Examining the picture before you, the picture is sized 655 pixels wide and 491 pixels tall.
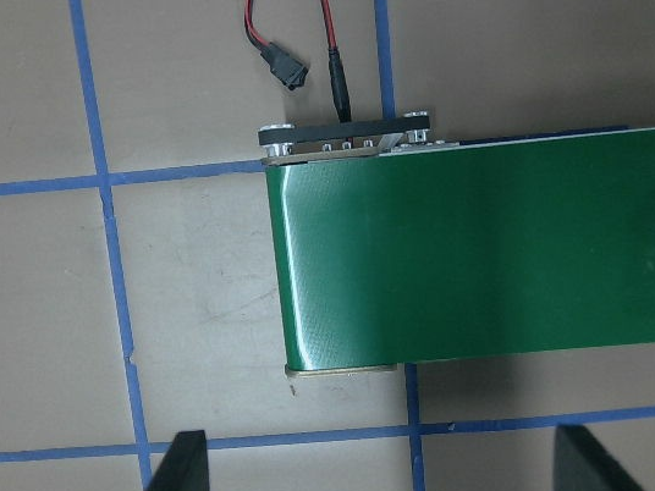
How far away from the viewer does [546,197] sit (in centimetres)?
38.4

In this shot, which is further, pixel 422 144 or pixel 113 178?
pixel 113 178

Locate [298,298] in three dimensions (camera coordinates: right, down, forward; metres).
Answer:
(-0.020, 0.038, 0.401)

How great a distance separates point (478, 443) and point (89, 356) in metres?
0.343

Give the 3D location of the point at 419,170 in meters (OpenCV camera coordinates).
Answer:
(0.063, -0.051, 0.384)

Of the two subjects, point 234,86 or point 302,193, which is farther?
point 234,86

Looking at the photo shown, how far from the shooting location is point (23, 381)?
0.498 m

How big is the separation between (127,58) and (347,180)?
21.1 centimetres

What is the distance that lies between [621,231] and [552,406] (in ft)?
0.569

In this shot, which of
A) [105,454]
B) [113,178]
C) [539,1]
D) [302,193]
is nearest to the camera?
[302,193]

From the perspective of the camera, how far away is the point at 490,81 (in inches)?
17.34

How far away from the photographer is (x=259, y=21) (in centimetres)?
44.0

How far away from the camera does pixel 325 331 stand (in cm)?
40.4

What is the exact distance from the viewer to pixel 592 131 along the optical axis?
44.3 centimetres

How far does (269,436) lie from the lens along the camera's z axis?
49.7 centimetres

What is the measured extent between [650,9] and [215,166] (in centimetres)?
35.9

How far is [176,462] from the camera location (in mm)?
128

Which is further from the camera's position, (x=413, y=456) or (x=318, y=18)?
(x=413, y=456)

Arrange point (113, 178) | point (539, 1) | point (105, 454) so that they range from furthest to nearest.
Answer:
point (105, 454)
point (113, 178)
point (539, 1)

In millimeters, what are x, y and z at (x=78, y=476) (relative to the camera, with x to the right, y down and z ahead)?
(-222, 207, 510)

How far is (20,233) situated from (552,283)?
424mm

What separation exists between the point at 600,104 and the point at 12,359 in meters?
0.533

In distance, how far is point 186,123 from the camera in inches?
17.94
